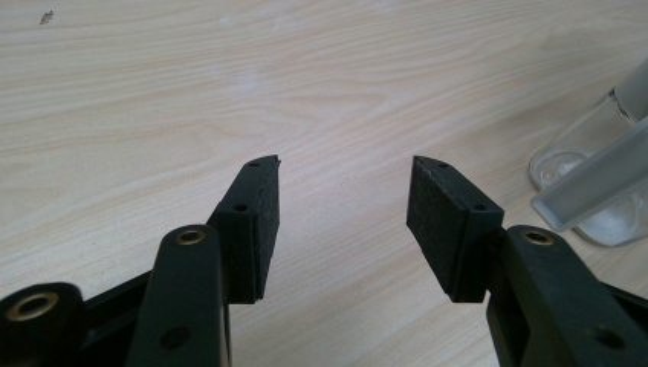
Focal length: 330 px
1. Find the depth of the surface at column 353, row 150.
About 8.1 in.
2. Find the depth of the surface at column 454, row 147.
About 8.8 in.
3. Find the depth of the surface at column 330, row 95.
About 9.0 in.
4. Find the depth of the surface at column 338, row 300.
About 6.1 in.
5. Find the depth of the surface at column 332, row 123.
About 8.5 in.
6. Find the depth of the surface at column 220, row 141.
About 7.6 in.
